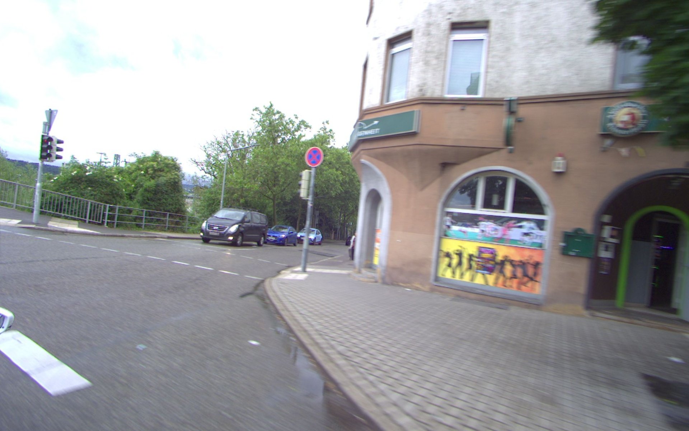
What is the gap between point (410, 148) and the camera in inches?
340

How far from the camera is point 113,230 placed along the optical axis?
15.6 m

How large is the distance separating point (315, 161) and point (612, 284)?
8.10 m

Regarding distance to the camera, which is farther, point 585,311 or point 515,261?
point 515,261

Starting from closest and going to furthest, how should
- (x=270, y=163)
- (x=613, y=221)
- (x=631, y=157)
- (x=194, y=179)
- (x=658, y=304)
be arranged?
(x=631, y=157) < (x=613, y=221) < (x=658, y=304) < (x=270, y=163) < (x=194, y=179)

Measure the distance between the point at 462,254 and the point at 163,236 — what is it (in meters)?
14.2

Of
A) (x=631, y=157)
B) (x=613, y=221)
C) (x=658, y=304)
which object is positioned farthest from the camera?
(x=658, y=304)

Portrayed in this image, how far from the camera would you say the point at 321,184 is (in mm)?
41311

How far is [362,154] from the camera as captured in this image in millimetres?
9787

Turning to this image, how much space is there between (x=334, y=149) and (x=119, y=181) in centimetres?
2981

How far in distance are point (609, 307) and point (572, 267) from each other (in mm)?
1226

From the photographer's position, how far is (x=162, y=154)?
2101 cm

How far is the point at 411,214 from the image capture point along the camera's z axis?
901 cm

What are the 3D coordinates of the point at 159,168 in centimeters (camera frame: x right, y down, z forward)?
(-1105, -325, 2103)

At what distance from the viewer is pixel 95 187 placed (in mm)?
16746

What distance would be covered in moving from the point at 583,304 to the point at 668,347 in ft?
5.94

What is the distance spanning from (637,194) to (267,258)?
11.8 metres

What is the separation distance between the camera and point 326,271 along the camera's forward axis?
11.6 metres

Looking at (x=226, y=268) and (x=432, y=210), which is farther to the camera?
(x=226, y=268)

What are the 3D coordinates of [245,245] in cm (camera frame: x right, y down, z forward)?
(-559, 111, 1975)

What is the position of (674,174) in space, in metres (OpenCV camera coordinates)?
(6.13, -0.90, 6.60)

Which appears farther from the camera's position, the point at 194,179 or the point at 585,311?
the point at 194,179

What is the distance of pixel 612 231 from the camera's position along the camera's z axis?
7153 millimetres
